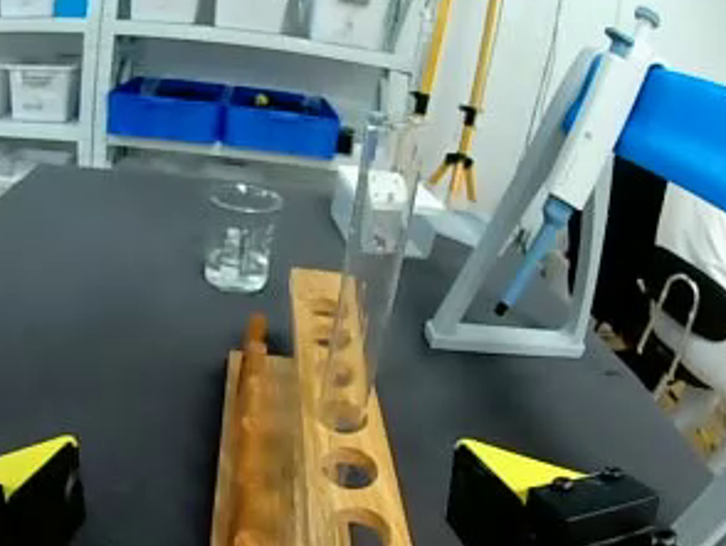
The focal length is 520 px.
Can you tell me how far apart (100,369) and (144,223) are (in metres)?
0.263

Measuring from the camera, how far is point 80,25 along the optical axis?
152.4 cm

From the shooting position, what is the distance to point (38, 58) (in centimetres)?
189.4

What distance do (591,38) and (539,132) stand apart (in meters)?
2.585

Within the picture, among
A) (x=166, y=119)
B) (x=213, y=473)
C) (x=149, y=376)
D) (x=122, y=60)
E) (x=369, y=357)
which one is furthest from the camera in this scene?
(x=122, y=60)

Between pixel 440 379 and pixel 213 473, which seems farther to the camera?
pixel 440 379

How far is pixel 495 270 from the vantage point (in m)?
0.633

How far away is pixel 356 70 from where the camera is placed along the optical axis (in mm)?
2294

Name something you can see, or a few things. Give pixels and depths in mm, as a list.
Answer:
- test tube [381, 263]: 180 mm
- rack [309, 529]: 158 mm

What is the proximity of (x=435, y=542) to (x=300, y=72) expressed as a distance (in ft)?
7.497

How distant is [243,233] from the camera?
42.5cm

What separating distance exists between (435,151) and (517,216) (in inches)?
85.03

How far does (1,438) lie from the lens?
0.237 metres

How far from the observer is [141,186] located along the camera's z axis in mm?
651

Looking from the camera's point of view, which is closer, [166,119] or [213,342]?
[213,342]

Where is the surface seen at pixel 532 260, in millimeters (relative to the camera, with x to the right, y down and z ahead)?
(115, -8, 340)

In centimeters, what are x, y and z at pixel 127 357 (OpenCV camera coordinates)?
(-16.4, 6.0, 33.7)

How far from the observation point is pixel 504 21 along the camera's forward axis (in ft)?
7.527
